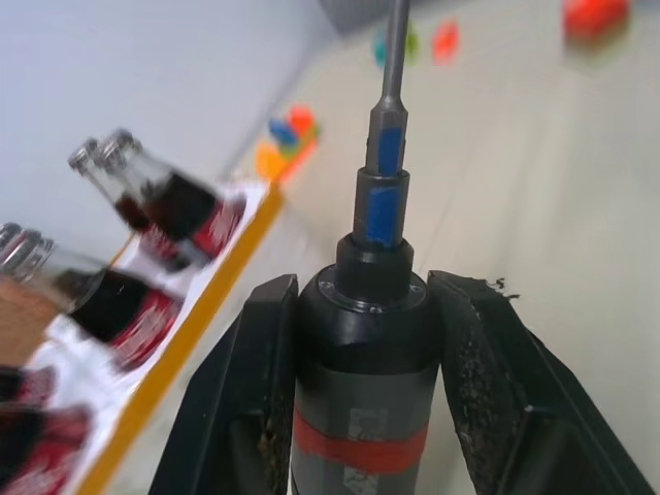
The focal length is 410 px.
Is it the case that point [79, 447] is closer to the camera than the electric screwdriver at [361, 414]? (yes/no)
no

